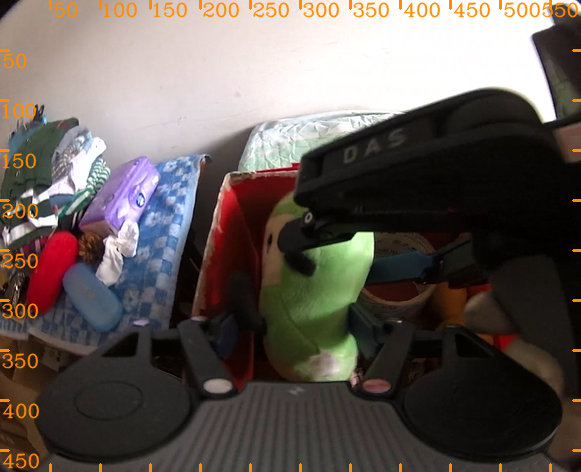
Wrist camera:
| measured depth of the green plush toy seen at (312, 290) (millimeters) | 139 |
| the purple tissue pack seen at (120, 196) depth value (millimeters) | 362 |
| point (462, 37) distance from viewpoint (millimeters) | 364 |
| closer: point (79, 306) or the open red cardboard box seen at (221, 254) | open red cardboard box seen at (221, 254) |
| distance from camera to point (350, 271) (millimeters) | 143 |
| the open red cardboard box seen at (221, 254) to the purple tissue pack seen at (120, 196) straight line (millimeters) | 319 |
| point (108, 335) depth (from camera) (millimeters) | 273 |
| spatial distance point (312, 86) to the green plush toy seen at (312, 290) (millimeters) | 490 |
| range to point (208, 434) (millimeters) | 42 |
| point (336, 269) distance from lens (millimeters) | 140 |
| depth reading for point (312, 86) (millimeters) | 489 |
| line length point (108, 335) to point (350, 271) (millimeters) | 325 |
